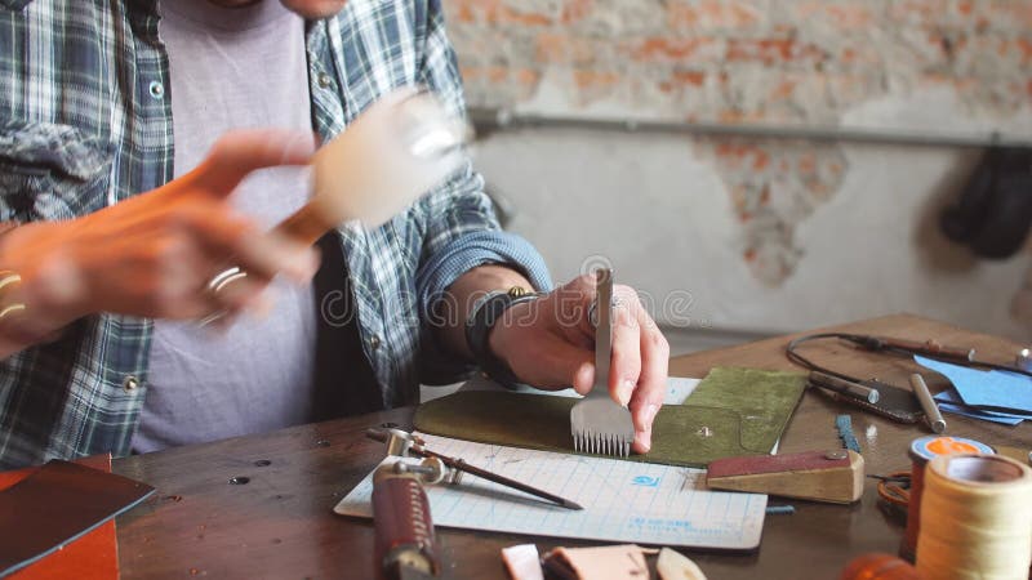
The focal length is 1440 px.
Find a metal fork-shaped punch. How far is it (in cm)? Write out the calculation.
Location: (597, 404)
Endpoints: (601, 454), (603, 268)
Span in pixels = √((603 − 601)² + (454 − 268)²) = 186 px
True span ≈ 11.8 cm
Distance = focal length × true span ÷ span in pixels = 1440 × 11.8 ÷ 186 = 91.4 cm
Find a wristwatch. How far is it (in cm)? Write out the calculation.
Location: (484, 330)
Endpoints: (488, 375), (499, 290)
Span in pixels = √((499 − 488)² + (375 − 290)²) = 86 px
True span ≈ 6.4 cm
Distance = focal length × true span ÷ span in pixels = 1440 × 6.4 ÷ 86 = 107.2 cm
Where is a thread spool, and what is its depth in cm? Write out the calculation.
Location: (917, 478)
Endpoints: (899, 553), (948, 437)
Span in pixels = √((948 − 899)² + (553 − 437)²) = 126 px
True span ≈ 7.0 cm
Distance = focal length × true span ÷ span in pixels = 1440 × 7.0 ÷ 126 = 80.0 cm
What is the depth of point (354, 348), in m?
1.14
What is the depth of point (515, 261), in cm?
114.5
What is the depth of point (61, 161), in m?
0.99
